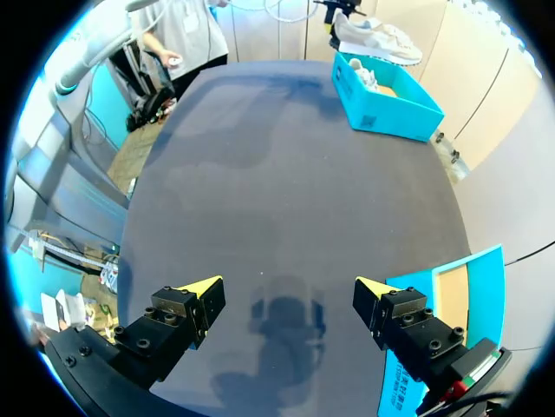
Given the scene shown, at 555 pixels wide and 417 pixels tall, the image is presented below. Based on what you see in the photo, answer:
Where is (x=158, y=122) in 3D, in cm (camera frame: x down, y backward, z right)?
(-115.5, -164.2, -165.8)

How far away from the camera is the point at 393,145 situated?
1.491 ft

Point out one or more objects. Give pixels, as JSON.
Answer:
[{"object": "held shoe", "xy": [378, 37]}]

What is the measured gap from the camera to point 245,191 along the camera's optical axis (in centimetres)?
38.7

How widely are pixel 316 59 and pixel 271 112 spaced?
5.681 feet

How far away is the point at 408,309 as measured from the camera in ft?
0.218

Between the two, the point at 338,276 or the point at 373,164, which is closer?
the point at 338,276

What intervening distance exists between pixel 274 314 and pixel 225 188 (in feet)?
0.931

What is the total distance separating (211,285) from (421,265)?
420 mm

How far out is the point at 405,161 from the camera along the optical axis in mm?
434

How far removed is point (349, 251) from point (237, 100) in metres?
0.583

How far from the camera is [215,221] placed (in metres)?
0.359

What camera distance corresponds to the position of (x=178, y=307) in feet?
0.198

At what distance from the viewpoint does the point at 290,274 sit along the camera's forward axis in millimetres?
323

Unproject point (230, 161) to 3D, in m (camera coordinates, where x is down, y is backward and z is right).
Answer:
(-0.129, -0.419, -0.146)

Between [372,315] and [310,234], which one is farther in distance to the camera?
[310,234]

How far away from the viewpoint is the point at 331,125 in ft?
1.552

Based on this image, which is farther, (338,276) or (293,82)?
(293,82)
